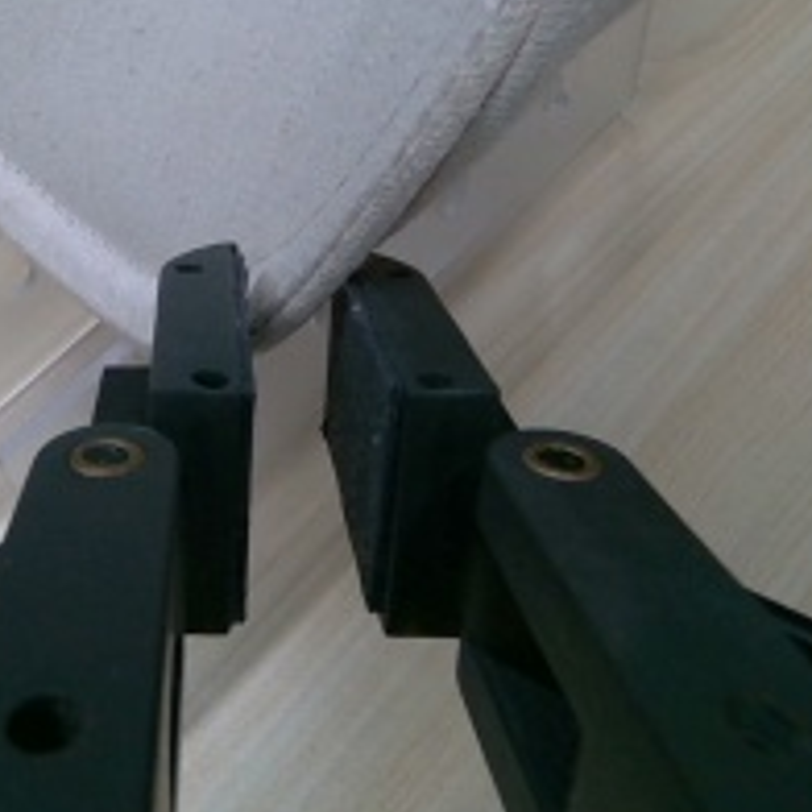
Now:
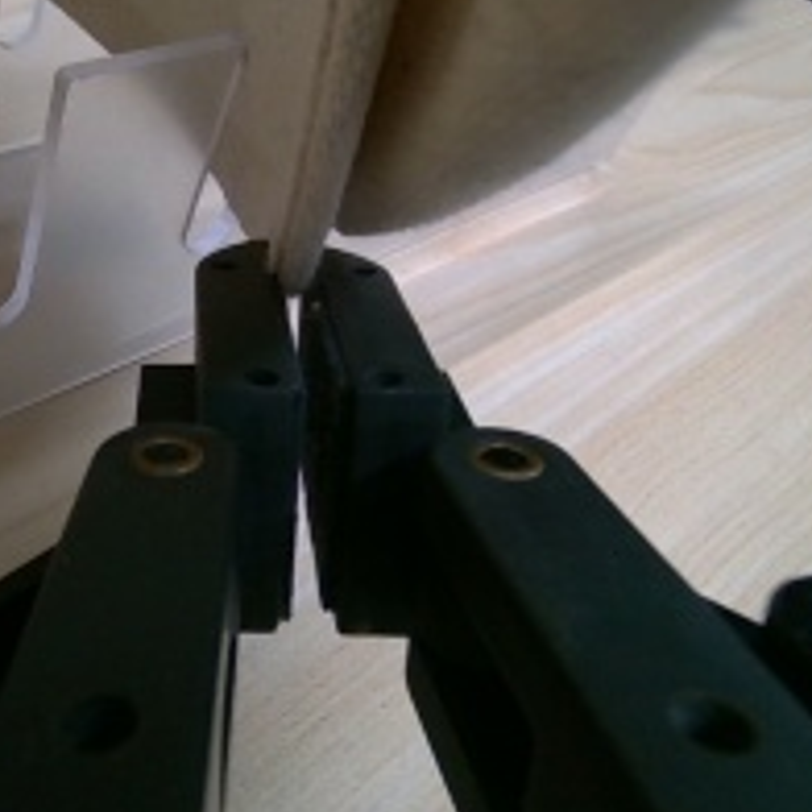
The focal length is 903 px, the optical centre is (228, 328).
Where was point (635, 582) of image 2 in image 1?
on the gripper
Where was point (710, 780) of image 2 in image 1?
on the gripper
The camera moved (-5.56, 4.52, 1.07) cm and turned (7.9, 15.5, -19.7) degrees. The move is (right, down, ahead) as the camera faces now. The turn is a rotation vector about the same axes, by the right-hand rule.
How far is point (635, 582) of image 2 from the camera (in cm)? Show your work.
Same point in image 1: it moves with the camera, so can't triangulate
Depth by eye ≈ 6.2 cm
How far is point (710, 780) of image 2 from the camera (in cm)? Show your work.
Same point in image 1: it moves with the camera, so can't triangulate
Depth by eye ≈ 4.7 cm
